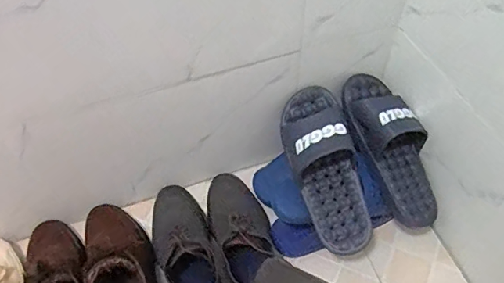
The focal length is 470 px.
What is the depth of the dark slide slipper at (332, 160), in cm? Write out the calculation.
Edge pixels: (299, 89), (354, 253)
Real size parallel to the image plane: about 27.8 cm
Apparent size = sqrt((354 - 299)^2 + (253 - 89)^2) = 173 px
Distance = focal length * real size / apparent size = 470 * 27.8 / 173 = 75.5 cm
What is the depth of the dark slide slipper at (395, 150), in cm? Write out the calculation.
Edge pixels: (357, 73), (432, 223)
Real size parallel to the image plane: about 28.3 cm
Apparent size = sqrt((432 - 357)^2 + (223 - 73)^2) = 168 px
Distance = focal length * real size / apparent size = 470 * 28.3 / 168 = 79.2 cm
